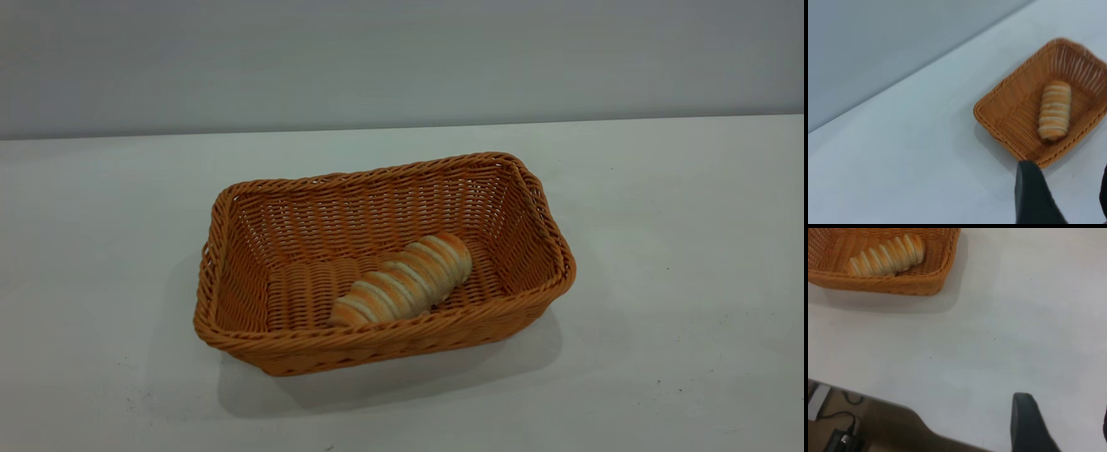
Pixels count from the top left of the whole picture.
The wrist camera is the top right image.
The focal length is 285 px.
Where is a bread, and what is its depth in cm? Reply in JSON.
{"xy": [1054, 111], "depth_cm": 61.9}
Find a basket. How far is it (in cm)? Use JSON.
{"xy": [1008, 104], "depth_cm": 68.4}
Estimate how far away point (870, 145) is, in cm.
72.4
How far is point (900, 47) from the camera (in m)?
0.749
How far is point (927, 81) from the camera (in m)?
0.797
